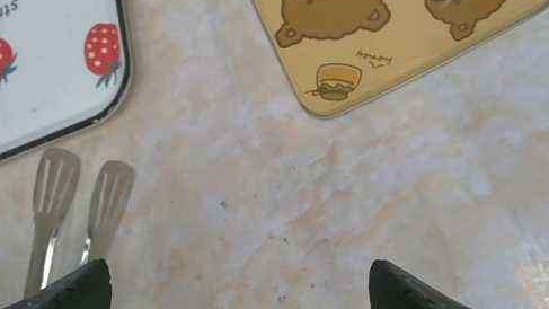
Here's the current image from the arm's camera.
Fingertips to the white strawberry-print tray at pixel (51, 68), what's the distance in millimetres?
Answer:
382
How far does the yellow square bear-printed lid lie from the point of view of this shot in millimetres?
Answer:
344
Horizontal alignment with the yellow square bear-printed lid requires moving which way, left or right?
Answer:
right
